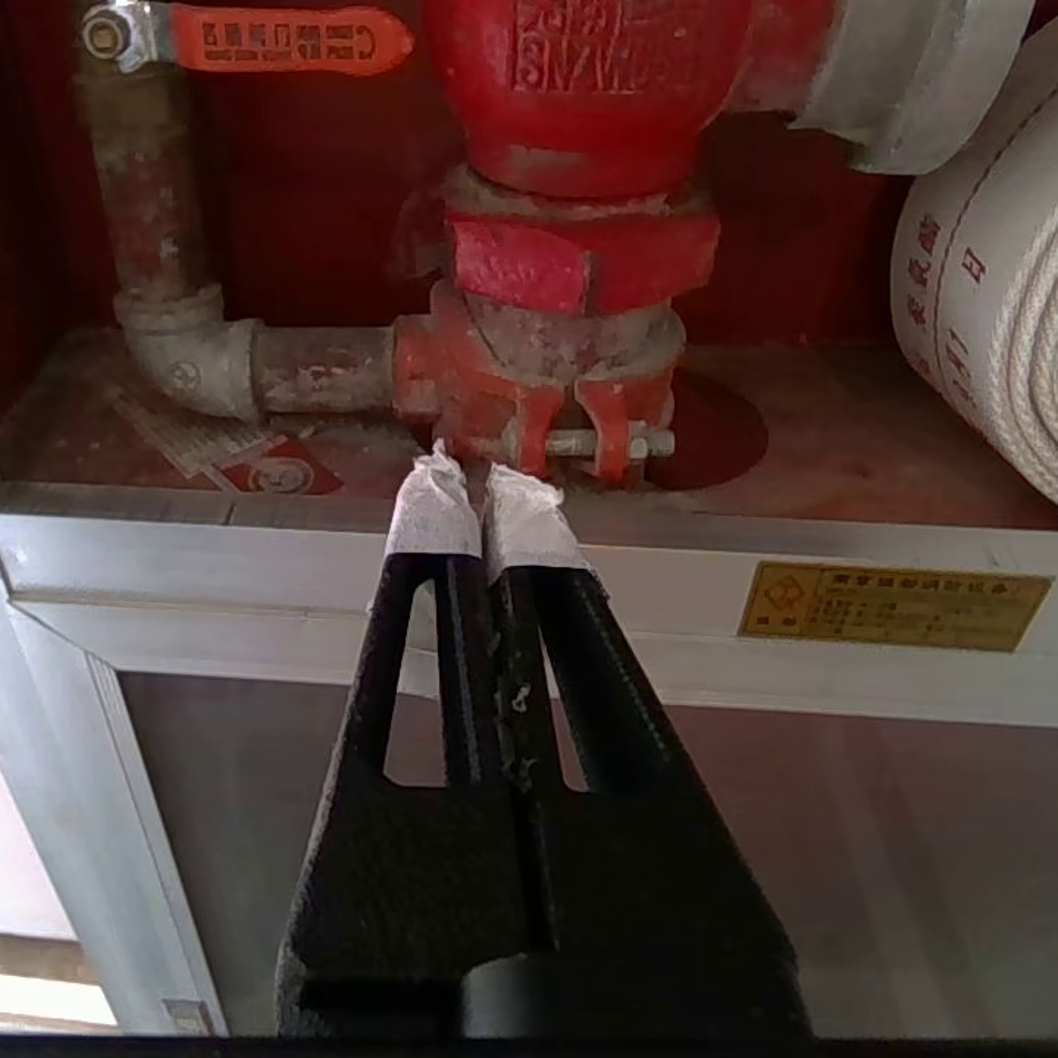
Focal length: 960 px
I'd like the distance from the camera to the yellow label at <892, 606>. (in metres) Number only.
0.321

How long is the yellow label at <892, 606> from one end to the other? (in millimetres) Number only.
93

